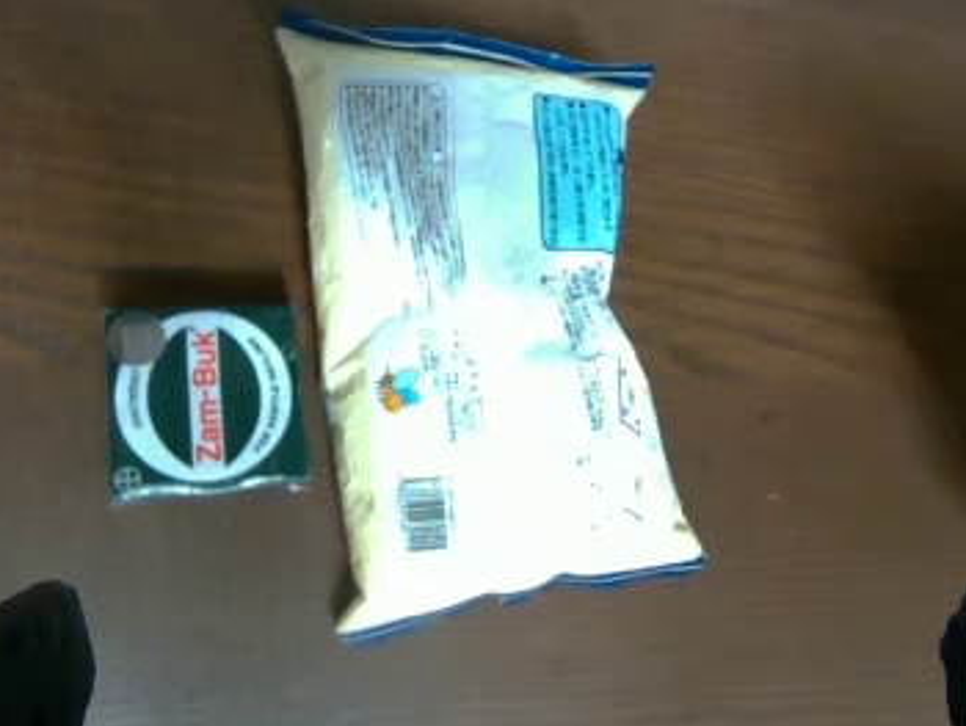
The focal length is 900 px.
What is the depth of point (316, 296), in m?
0.32
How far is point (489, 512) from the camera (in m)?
0.30
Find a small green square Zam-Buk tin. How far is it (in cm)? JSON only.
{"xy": [205, 363], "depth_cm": 29.5}
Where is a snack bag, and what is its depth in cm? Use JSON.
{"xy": [511, 498], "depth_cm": 30.5}
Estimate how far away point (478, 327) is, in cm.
30.5
